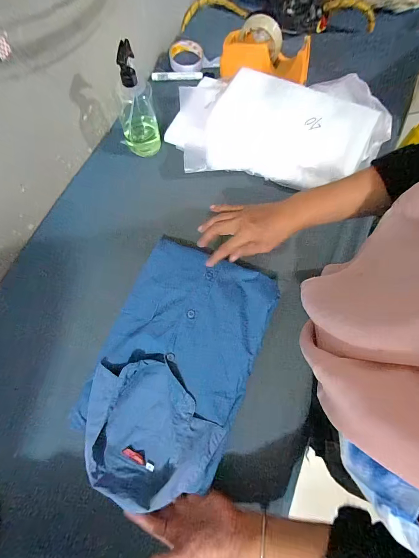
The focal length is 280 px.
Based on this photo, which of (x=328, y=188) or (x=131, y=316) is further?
(x=131, y=316)

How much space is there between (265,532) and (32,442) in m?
0.374

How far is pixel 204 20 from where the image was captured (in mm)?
783

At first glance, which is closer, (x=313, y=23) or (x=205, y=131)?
(x=205, y=131)

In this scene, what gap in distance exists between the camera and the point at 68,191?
0.575 meters

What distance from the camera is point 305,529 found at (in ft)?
1.072

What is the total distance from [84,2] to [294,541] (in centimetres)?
81.9

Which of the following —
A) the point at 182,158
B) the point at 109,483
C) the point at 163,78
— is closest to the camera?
the point at 109,483

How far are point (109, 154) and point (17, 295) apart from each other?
34.1cm

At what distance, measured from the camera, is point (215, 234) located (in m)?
0.446

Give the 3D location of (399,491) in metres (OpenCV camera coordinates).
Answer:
(0.134, 0.150, 0.200)

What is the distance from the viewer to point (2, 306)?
0.513 metres

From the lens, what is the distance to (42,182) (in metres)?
0.524

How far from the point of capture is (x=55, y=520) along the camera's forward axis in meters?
0.428

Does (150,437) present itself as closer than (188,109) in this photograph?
Yes

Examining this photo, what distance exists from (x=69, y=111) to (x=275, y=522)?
71.7 centimetres

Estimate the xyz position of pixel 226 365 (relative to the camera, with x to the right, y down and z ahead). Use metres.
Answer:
(0.025, 0.131, 0.428)

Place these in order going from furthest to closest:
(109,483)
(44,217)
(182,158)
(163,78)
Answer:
(163,78) → (182,158) → (44,217) → (109,483)

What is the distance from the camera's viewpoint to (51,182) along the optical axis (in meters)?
0.543

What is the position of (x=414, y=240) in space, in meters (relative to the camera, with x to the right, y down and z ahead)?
(0.178, -0.034, 0.250)

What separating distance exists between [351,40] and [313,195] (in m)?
0.643

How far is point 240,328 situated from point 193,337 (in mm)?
76

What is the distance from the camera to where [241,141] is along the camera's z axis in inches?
22.92
